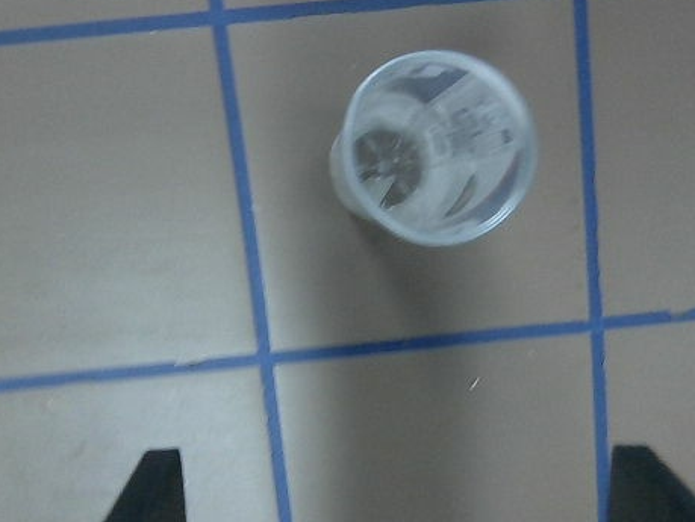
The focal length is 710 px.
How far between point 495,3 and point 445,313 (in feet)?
0.701

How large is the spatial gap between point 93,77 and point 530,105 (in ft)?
0.967

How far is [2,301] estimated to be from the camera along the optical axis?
0.486 meters

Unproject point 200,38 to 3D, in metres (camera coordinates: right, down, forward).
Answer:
(-0.097, -0.147, 0.473)

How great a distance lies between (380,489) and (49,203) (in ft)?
1.019

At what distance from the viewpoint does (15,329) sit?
489 millimetres

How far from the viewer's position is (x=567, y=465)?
527 mm

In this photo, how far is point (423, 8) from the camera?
479 millimetres

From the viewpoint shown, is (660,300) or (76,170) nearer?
(76,170)

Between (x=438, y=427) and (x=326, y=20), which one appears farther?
(x=438, y=427)

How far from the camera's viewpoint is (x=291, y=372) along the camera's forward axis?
1.656 ft

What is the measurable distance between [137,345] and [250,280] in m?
0.092

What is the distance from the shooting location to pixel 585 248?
50.6cm

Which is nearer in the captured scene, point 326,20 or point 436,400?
point 326,20

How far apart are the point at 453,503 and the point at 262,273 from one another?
8.82 inches

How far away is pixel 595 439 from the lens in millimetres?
525

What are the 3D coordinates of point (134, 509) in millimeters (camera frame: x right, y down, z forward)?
(-35, 41, 116)

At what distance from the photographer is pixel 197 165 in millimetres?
483

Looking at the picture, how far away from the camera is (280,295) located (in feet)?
1.630

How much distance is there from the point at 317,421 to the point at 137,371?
133mm

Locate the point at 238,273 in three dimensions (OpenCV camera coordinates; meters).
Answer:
(-0.076, 0.009, 0.493)
